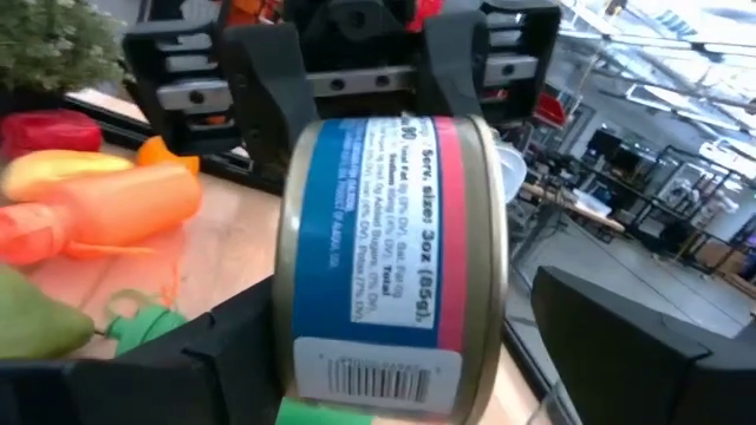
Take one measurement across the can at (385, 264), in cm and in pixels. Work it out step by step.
Physical size: about 4.7 cm
Edges: (276, 256), (506, 273)
Size in pixels = sqrt((506 - 276)^2 + (273 - 256)^2) = 231 px
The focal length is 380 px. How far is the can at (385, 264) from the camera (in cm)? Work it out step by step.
Distance from the camera = focal length * physical size / size in pixels = 380 * 4.7 / 231 = 7.7 cm
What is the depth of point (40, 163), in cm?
36.9
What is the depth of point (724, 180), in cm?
497.6
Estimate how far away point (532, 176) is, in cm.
258.2
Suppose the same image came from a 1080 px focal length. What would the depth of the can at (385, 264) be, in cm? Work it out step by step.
Distance from the camera = focal length * physical size / size in pixels = 1080 * 4.7 / 231 = 22.0 cm
